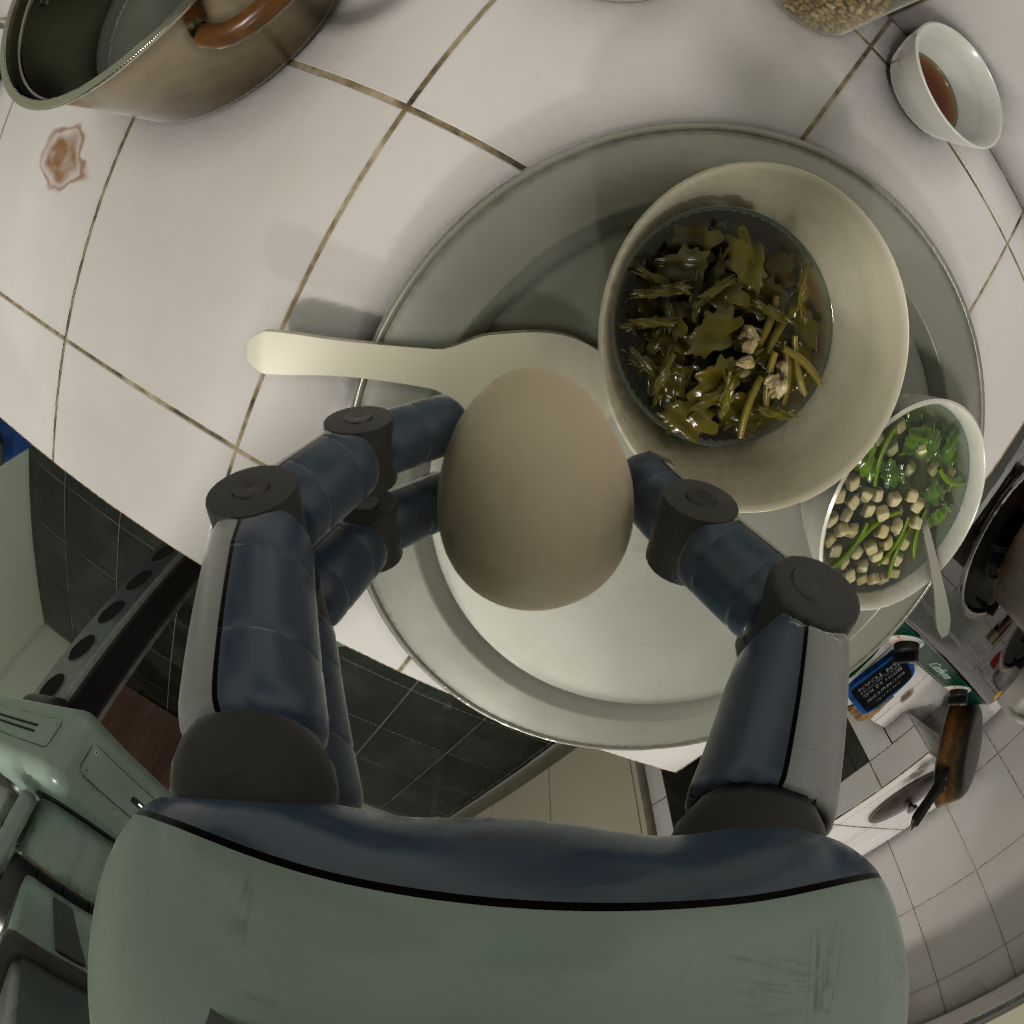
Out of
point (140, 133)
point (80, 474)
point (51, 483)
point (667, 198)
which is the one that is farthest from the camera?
point (51, 483)

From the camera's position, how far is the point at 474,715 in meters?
1.667

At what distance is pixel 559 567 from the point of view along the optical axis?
3.94 inches

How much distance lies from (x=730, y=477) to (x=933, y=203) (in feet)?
0.914

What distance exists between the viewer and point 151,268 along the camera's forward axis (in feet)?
0.779

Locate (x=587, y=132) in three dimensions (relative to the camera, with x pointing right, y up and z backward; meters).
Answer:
(0.042, 0.213, -0.209)

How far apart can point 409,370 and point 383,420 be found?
0.552 feet

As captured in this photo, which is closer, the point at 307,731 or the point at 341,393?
the point at 307,731

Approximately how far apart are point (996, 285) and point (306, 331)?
0.538 meters

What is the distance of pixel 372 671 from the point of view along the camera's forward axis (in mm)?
1560

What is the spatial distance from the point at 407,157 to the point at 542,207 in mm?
86

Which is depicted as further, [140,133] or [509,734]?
[509,734]

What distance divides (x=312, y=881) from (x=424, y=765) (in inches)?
85.02

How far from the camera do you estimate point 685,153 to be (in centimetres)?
19.7

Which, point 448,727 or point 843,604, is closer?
point 843,604

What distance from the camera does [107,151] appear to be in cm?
18.7

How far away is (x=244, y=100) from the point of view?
188 mm

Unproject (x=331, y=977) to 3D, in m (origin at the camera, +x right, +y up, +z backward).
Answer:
(-0.011, -0.028, -0.018)

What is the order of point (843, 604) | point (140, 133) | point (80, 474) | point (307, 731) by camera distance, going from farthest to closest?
point (80, 474) → point (140, 133) → point (843, 604) → point (307, 731)

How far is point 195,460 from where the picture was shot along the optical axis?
310 millimetres

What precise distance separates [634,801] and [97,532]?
2015 mm

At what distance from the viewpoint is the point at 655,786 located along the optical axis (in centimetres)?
115.1

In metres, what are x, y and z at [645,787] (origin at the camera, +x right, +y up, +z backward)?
(0.381, -0.786, -1.181)
